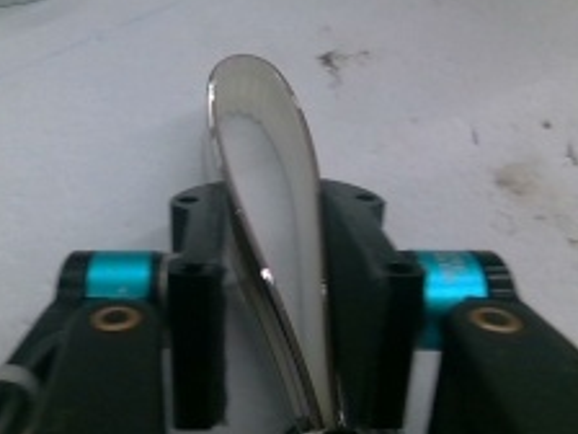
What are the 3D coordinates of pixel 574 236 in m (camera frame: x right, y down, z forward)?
(0.058, 0.004, 0.122)

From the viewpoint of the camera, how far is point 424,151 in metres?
0.130

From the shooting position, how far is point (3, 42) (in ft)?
0.463

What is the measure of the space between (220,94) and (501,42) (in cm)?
7.4

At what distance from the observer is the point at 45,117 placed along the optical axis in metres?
0.129

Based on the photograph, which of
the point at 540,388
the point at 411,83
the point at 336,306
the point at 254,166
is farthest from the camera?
the point at 411,83

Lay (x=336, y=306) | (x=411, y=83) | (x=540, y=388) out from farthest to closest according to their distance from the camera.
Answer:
(x=411, y=83), (x=336, y=306), (x=540, y=388)

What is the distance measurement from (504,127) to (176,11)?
88mm

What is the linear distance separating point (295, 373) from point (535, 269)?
0.058 metres

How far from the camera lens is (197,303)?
7.2cm

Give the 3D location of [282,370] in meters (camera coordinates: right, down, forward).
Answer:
(-0.001, 0.024, 0.088)

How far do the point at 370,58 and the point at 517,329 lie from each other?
0.293 ft

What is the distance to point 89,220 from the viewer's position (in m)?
0.116

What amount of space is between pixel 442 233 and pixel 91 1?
11.1cm

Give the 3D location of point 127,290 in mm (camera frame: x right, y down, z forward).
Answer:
(-24, 11, 80)

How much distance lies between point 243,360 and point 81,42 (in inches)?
3.87

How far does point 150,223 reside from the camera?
0.384 feet

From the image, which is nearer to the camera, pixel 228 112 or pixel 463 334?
pixel 463 334

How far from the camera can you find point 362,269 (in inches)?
3.16

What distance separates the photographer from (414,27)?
0.493ft

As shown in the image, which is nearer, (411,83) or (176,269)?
(176,269)

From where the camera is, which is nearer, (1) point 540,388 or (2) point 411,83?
(1) point 540,388

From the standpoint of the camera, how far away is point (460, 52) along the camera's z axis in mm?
146
